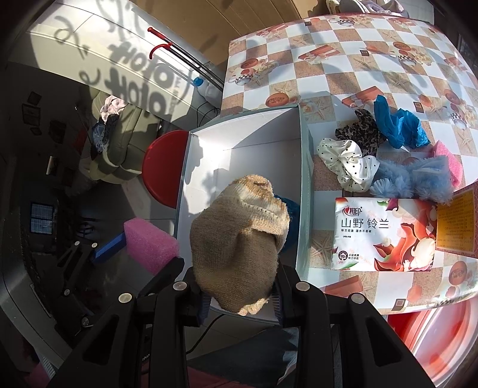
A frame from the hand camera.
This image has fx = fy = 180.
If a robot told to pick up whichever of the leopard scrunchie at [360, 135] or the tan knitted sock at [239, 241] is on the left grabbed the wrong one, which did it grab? the leopard scrunchie
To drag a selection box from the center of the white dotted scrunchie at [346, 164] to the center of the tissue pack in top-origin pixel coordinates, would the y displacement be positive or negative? positive
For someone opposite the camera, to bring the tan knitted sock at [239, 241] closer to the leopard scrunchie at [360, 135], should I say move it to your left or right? left
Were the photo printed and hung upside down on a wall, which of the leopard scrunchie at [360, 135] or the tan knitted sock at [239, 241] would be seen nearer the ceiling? the tan knitted sock
